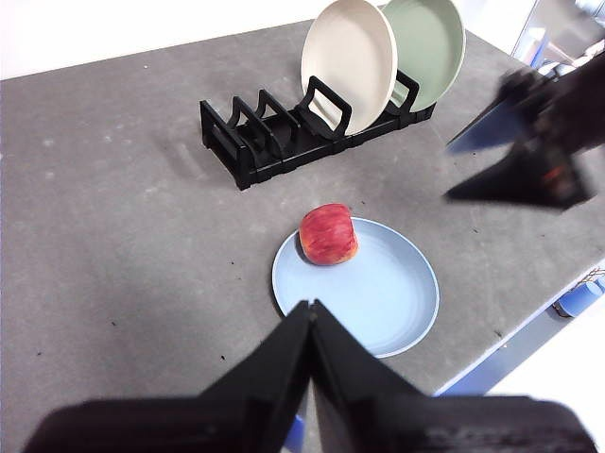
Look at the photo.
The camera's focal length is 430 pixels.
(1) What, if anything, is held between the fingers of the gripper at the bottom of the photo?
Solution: Nothing visible
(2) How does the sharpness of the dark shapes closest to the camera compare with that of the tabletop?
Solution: They are blurry; the tabletop is sharper
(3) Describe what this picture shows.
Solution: A grey tabletop holds a pale blue plate with a red apple-like fruit on it and a black rack with two upright plates, with blurry dark gripper parts at the bottom and right.
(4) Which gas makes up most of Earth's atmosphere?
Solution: Nitrogen makes up most of Earth's atmosphere.
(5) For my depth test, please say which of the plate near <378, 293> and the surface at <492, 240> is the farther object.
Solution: The surface at <492, 240>.
